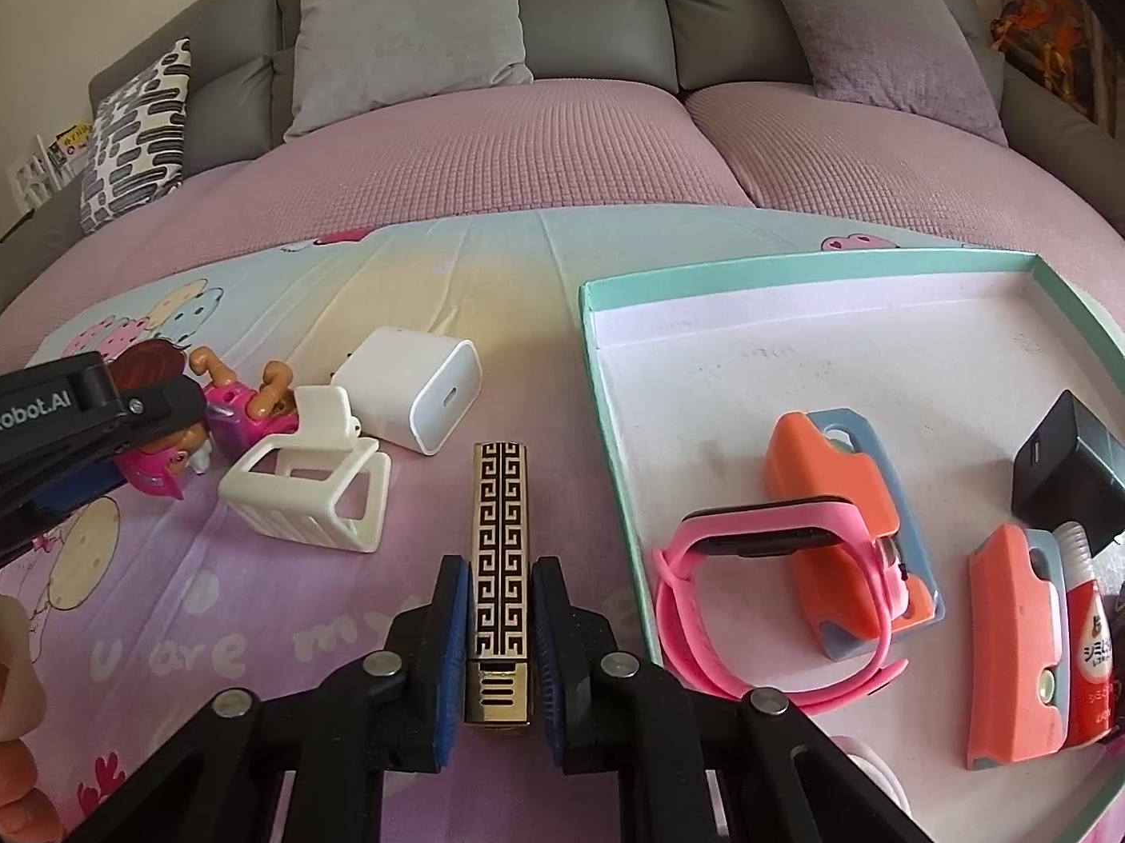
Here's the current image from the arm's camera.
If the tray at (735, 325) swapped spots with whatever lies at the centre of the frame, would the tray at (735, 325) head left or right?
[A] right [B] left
[B] left
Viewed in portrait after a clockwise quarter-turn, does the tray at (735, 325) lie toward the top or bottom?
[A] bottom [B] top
[A] bottom
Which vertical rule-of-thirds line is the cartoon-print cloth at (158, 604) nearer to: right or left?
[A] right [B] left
[B] left
